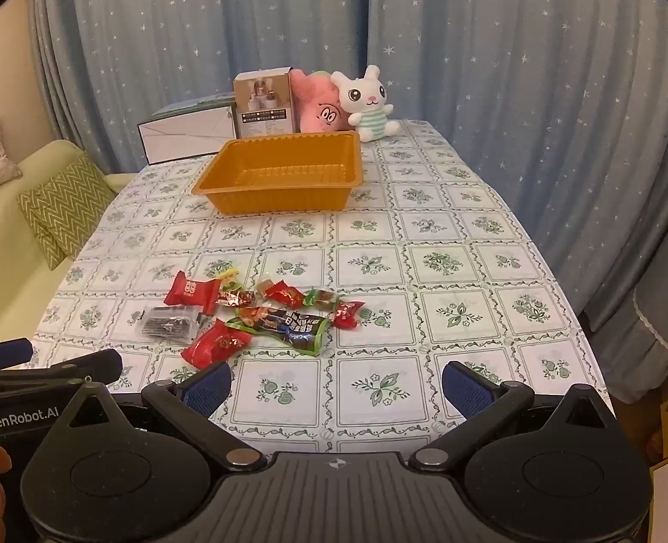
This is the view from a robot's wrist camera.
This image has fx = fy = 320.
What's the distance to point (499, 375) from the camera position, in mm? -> 286 mm.
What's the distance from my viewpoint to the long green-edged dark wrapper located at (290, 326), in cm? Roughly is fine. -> Roughly 33 cm.
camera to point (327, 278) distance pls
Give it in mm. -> It's 404 mm away.
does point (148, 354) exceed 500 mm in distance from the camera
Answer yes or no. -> No.
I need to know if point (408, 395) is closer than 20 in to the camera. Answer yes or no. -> Yes.
